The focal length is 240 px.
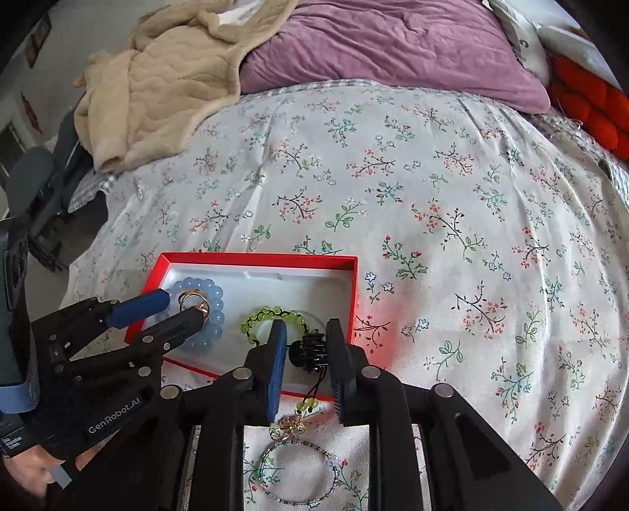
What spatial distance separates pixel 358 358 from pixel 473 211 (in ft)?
0.720

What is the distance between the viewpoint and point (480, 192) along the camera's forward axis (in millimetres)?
218

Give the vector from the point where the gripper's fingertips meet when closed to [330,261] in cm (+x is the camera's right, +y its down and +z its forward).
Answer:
(1.4, -3.9, 3.6)

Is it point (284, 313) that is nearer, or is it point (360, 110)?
point (284, 313)

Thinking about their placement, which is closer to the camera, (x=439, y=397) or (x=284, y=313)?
(x=439, y=397)

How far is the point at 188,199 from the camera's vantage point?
32.1cm

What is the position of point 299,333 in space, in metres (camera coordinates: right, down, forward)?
(-0.005, 0.044, 0.154)

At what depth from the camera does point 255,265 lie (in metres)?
0.185

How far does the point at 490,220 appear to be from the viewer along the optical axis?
0.200m

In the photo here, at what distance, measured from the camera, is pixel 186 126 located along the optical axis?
1.284 ft

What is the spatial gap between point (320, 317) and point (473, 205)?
0.206 meters

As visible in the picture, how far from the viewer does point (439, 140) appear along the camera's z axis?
0.851ft

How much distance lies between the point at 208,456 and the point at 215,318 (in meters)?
0.135

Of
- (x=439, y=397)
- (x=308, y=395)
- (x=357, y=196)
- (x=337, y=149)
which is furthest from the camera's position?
(x=337, y=149)

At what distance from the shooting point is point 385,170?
0.268 metres

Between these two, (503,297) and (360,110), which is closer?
(503,297)

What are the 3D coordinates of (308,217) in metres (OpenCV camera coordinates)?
(0.001, -0.051, 0.254)

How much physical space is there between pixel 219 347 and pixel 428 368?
153 mm

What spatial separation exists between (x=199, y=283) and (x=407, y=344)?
0.173 metres

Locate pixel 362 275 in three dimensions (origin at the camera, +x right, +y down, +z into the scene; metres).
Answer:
(0.049, 0.009, 0.212)

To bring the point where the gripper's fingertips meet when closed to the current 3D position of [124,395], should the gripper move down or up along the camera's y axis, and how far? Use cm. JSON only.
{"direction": "down", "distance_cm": 2.9}

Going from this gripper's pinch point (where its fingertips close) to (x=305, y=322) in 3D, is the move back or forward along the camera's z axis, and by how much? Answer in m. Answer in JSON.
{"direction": "forward", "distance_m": 0.029}

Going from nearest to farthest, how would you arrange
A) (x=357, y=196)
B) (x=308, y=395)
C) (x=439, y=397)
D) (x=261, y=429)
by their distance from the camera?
(x=439, y=397)
(x=308, y=395)
(x=261, y=429)
(x=357, y=196)

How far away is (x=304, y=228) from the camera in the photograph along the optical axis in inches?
9.80

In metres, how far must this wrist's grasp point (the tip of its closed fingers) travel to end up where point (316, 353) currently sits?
0.013

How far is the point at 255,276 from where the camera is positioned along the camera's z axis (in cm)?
18.7

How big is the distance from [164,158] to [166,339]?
447 mm
